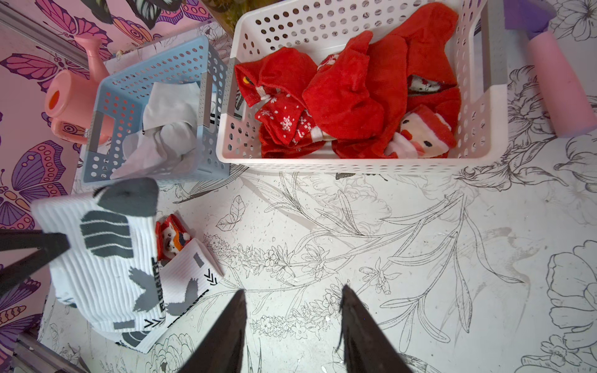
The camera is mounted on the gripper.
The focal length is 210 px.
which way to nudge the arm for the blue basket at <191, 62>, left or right Left, no doubt.
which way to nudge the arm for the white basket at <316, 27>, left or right Right, no doubt.
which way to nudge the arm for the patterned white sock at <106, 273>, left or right Left, no doubt.
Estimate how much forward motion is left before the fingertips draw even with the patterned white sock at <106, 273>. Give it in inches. 3.7 in ahead.
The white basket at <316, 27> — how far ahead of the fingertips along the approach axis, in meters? Something like 0.303 m.
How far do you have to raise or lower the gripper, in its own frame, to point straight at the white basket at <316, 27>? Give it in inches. Shift 5.5 in up.
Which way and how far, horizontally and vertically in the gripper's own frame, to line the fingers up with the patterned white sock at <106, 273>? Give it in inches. You'd move 7.8 in left and 3.7 in down.
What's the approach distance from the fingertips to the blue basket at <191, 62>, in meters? 0.366 m in the pointing direction.
